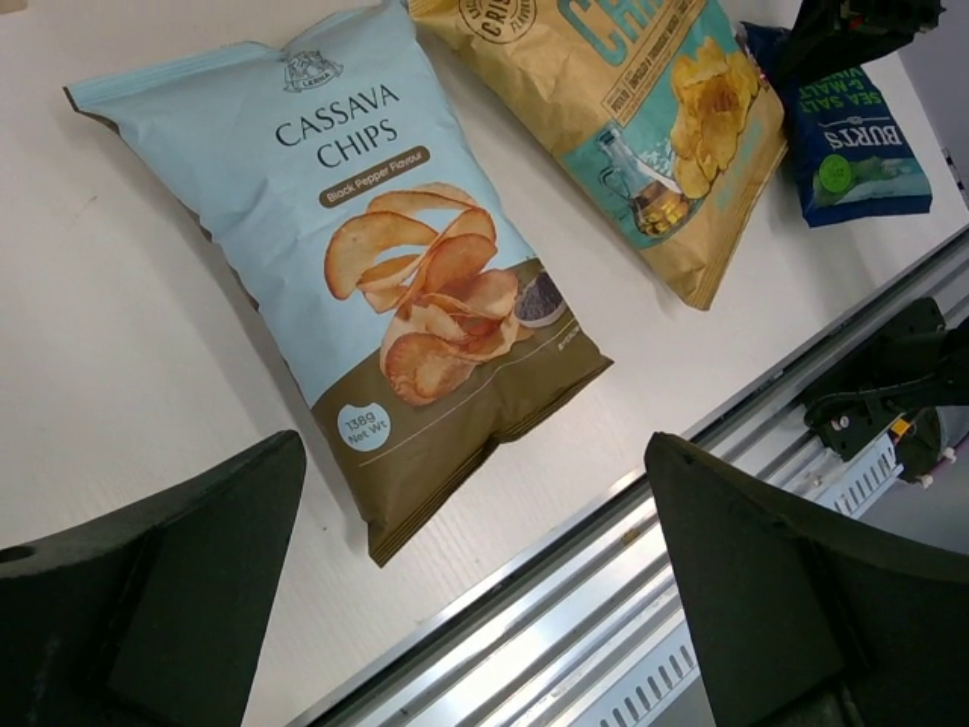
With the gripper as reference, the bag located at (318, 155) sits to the left.
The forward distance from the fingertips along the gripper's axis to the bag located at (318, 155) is 17.3 cm.
